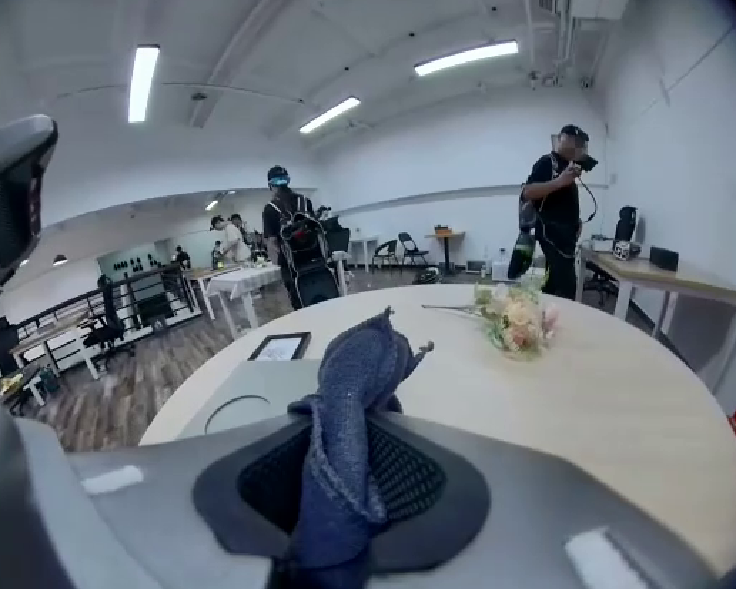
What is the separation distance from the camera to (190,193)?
279.7 cm

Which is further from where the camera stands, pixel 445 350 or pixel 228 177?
pixel 228 177

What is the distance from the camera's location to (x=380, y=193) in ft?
14.896

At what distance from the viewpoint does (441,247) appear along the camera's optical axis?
168.77 inches

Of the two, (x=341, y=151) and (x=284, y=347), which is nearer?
(x=284, y=347)

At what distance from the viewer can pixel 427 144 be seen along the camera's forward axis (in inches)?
140.77

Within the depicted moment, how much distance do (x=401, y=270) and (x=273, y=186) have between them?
343.7 centimetres

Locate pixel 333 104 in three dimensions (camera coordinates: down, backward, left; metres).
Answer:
(-3.480, -3.171, 0.547)

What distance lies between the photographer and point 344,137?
432.7 cm

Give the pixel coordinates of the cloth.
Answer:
[354, 397]

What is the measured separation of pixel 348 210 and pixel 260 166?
231.0 cm

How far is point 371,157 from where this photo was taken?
4249 mm

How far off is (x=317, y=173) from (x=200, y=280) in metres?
4.019

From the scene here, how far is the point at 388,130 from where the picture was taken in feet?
12.457

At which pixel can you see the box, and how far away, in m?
(230, 405), 0.223 m

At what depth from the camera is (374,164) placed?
4292 millimetres

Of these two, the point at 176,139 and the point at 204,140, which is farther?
the point at 204,140

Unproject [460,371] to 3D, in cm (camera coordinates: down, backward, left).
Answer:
(12.6, -33.4, -15.4)

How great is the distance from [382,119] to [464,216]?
100.70 inches
